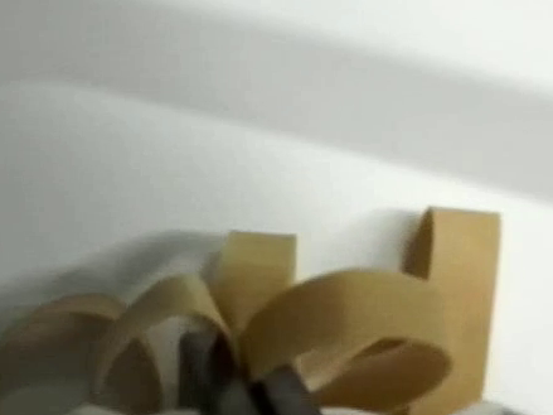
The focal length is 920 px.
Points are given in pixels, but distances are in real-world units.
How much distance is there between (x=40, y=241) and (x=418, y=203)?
7.8 centimetres

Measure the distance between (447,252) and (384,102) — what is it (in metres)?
0.032

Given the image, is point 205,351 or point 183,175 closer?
point 205,351

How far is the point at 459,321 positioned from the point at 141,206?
6.6cm

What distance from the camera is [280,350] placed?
0.159m

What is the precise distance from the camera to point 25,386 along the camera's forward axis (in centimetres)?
18.4

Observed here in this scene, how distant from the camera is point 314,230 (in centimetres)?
19.7

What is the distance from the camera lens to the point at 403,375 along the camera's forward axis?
0.174m

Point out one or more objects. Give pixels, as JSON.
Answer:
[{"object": "tan rubber band", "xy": [344, 303]}]

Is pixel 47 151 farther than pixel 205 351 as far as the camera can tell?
Yes

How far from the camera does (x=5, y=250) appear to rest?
0.188 metres

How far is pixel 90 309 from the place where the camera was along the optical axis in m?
0.181

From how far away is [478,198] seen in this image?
20.0 cm

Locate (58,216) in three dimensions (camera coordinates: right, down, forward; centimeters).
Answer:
(-4.5, 0.1, 18.9)

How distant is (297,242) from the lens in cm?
19.7

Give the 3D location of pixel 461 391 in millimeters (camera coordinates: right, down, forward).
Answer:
(34, 35, 183)

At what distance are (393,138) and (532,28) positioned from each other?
0.105 feet
